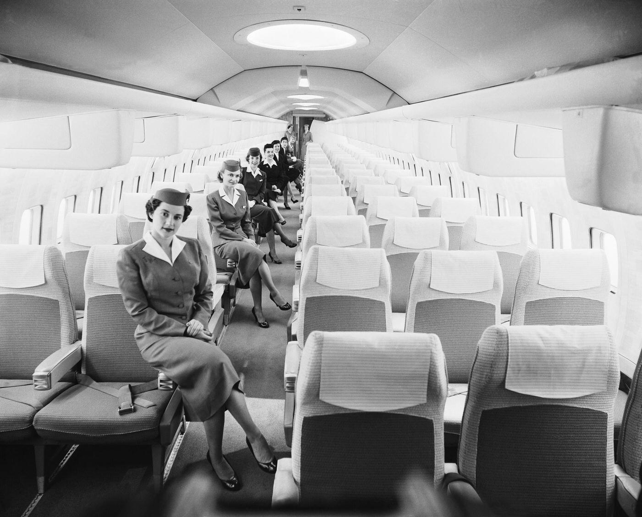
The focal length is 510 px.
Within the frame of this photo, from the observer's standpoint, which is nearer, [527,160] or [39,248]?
[39,248]

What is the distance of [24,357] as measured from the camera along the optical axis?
3.42 m

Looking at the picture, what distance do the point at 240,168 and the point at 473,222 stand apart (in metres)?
2.88

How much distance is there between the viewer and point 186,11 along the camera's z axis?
9.65 feet

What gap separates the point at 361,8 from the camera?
310 cm

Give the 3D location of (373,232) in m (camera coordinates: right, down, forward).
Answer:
(0.62, -0.31, 6.11)

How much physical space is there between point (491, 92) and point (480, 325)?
146 centimetres

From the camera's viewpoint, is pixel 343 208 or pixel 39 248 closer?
pixel 39 248

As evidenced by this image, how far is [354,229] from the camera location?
465 centimetres

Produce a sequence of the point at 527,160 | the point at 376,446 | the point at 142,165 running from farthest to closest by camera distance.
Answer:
the point at 142,165 > the point at 527,160 > the point at 376,446

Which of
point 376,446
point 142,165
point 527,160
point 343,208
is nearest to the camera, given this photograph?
point 376,446

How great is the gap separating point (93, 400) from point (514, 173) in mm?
3537

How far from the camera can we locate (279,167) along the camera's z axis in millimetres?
11914

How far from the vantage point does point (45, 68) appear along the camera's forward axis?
8.27 ft

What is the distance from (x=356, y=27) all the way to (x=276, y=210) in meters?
5.35

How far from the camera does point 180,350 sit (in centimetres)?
304

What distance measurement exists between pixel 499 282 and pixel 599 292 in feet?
2.50

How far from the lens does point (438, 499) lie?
0.83 meters

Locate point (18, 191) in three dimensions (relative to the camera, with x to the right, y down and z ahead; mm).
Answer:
(-3170, -696, 5383)

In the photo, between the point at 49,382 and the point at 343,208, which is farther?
the point at 343,208

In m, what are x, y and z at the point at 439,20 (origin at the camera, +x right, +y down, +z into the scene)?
(0.68, -1.37, 2.97)

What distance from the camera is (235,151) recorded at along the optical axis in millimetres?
23953

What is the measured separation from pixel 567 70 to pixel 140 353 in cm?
295
